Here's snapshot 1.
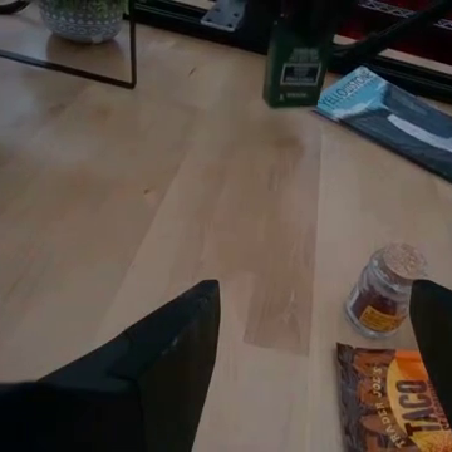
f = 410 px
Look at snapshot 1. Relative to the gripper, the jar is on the right.
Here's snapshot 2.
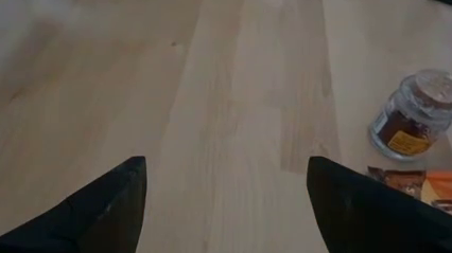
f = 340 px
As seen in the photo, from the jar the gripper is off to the left.
